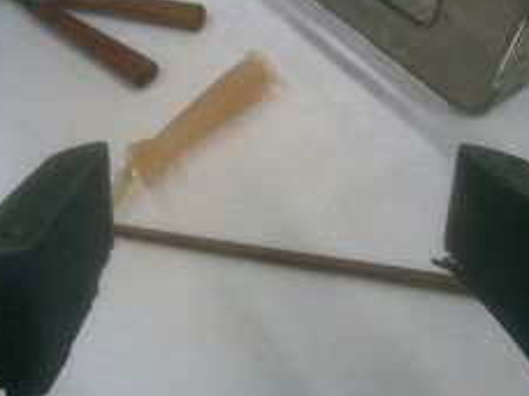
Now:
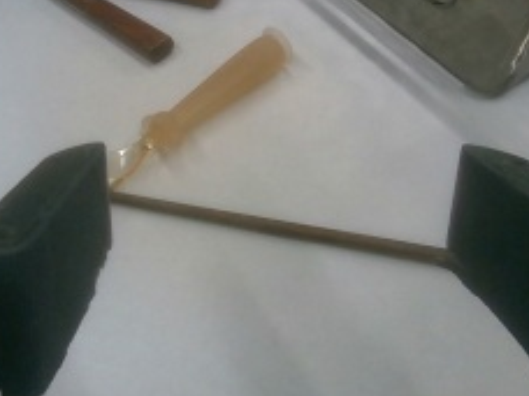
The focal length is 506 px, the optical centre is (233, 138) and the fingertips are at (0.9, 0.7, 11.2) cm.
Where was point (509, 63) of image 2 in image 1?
[491, 81]
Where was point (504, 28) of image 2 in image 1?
[485, 47]
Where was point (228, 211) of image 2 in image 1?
[215, 239]
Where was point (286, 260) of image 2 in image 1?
[275, 286]
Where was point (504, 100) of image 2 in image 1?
[488, 118]
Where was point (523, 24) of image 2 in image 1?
[502, 43]
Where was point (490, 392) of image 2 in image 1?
out of view
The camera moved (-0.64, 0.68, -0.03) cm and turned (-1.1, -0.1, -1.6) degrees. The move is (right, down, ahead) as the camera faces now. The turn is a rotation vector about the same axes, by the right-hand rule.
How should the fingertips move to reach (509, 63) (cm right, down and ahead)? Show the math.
Match in image 1: (491, 81)
Lens distortion: small
Without the rotation = (491, 81) rotated by (1.1, 0.1, 1.6) degrees = (494, 78)
Parallax in x = 494 - 509 = -15 px
Pixels from centre = 494 - 233 = 261 px
Depth = (focal length × move right - pixels from centre × move ahead) / parallax = (506 × (-0.64) - 261 × (-0.03)) / (-15) = (-323.84 - (-7.83)) / (-15) = -316.01 / (-15) = 21.1 cm
Right of the camera = (x - centre x) × depth / focal length = (509 - 233) × 21.1 / 506 = 11.5 cm
Down from the camera = (y - centre y) × depth / focal length = (63 - 138) × 21.1 / 506 = -3.1 cm
Offset = (right, down, depth) - fingertips = (11.5, -3.1, 21.1) - (0.9, 0.7, 11.2) = (10.6, -3.8, 9.9) cm
Would the fingertips close on that exact spot? no
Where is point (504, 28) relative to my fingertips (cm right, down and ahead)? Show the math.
Match in image 1: (485, 47)
Lens distortion: small
Without the rotation = (485, 47) rotated by (1.1, 0.1, 1.6) degrees = (490, 44)
Parallax in y = 44 - 28 = 16 px
Pixels from centre = 44 - 138 = -94 px
Depth = (focal length × move down - pixels from centre × move ahead) / parallax = (506 × 0.68 - (-94) × (-0.03)) / 16 = (344.08 - 2.82) / 16 = 341.26 / 16 = 21.3 cm
Right of the camera = (x - centre x) × depth / focal length = (504 - 233) × 21.3 / 506 = 11.4 cm
Down from the camera = (y - centre y) × depth / focal length = (28 - 138) × 21.3 / 506 = -4.6 cm
Offset = (right, down, depth) - fingertips = (11.4, -4.6, 21.3) - (0.9, 0.7, 11.2) = (10.5, -5.3, 10.1) cm
Would the fingertips close on that exact spot? no
